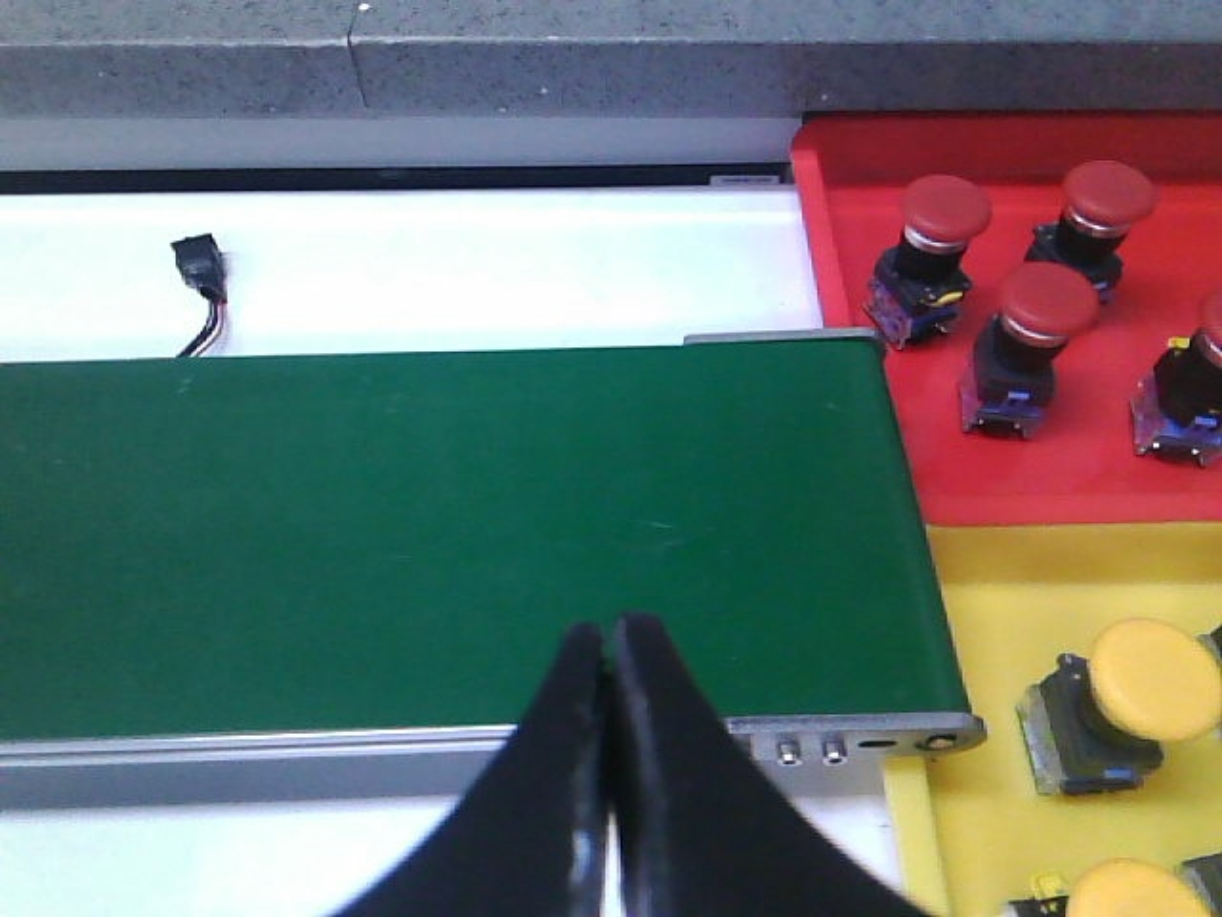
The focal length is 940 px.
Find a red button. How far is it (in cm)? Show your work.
Location: (948, 209)
Endpoints: (902, 208), (990, 208)
Apparent size = 990 - 902 = 88 px
Real size ≈ 3.6 cm
Distance from the camera = focal length · real size / apparent size = 940 · 3.6 / 88 = 38.5 cm
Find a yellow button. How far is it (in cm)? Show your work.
Location: (1156, 682)
Endpoints: (1155, 621), (1155, 740)
Apparent size = 740 - 621 = 119 px
Real size ≈ 3.6 cm
Distance from the camera = focal length · real size / apparent size = 940 · 3.6 / 119 = 28.4 cm
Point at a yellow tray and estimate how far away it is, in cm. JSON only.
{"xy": [1033, 593], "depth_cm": 37.9}
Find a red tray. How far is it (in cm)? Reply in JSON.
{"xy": [1079, 472], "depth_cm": 41.0}
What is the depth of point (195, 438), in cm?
35.0
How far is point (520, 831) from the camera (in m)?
0.071
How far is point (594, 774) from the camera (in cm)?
8.1
